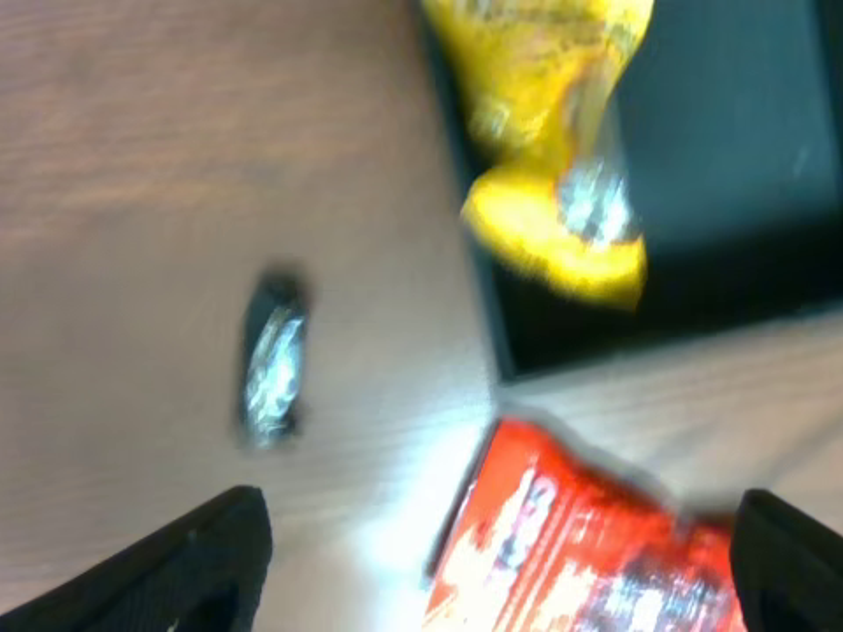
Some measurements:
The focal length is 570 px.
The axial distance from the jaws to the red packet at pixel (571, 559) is 14.7 centimetres.
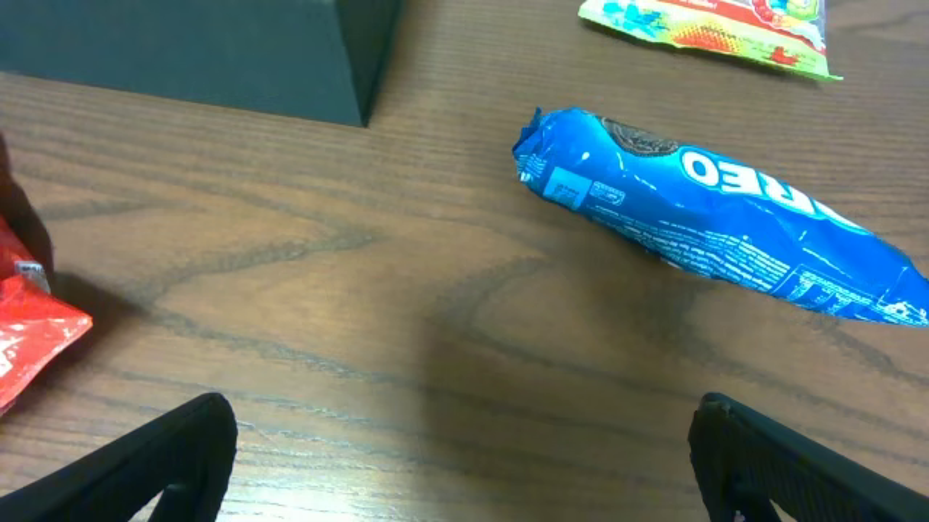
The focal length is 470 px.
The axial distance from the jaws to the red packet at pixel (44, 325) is 7.2 centimetres.
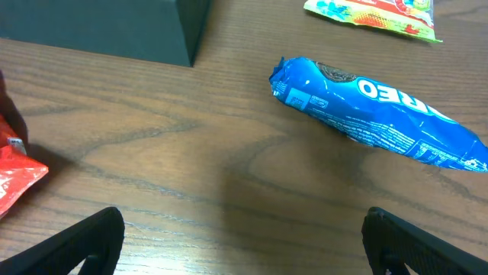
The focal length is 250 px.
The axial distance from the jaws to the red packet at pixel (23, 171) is 7.2 centimetres.
